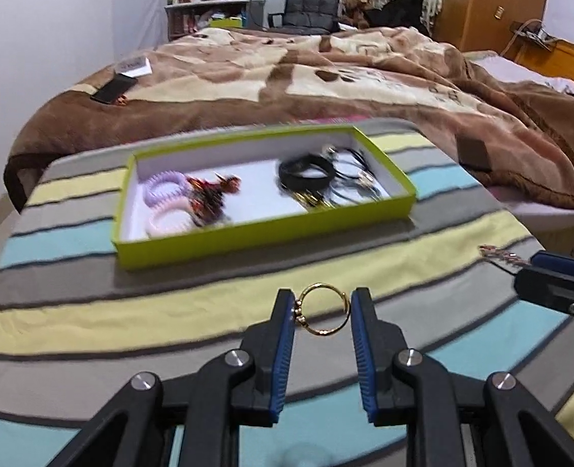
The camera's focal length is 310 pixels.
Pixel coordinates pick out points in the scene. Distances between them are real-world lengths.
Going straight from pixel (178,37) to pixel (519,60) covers 258.8 centimeters.
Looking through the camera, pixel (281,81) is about 81.4 centimeters away.
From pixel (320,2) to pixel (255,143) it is 237.4 centimeters.
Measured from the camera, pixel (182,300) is 22.6 centimeters away.
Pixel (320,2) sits 198.3 centimeters from the camera.
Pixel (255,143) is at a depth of 36.3 centimeters.
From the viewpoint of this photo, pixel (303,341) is 20.4 centimeters away.
